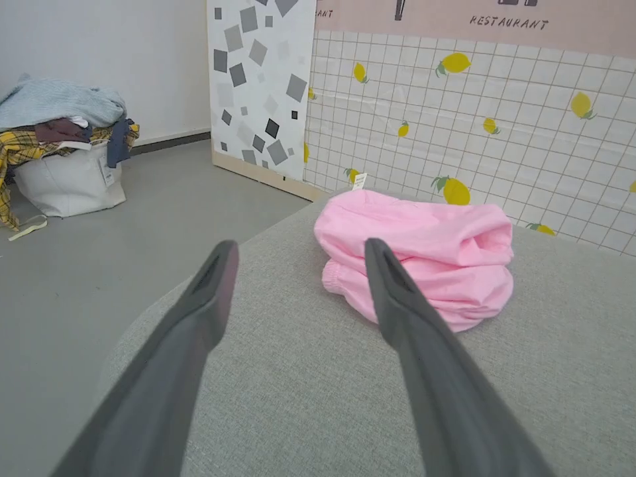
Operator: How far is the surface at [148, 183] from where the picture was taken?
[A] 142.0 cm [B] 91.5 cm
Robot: A
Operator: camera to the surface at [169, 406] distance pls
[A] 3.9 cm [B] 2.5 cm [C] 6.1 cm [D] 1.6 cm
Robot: C
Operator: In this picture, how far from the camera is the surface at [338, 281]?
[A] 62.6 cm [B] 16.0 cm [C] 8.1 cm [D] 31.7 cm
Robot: D
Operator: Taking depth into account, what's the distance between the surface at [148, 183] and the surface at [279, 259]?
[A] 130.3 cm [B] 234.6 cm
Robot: A
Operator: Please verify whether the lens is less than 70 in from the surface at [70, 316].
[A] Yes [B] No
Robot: A
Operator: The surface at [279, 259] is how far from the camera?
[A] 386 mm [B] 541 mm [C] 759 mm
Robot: A
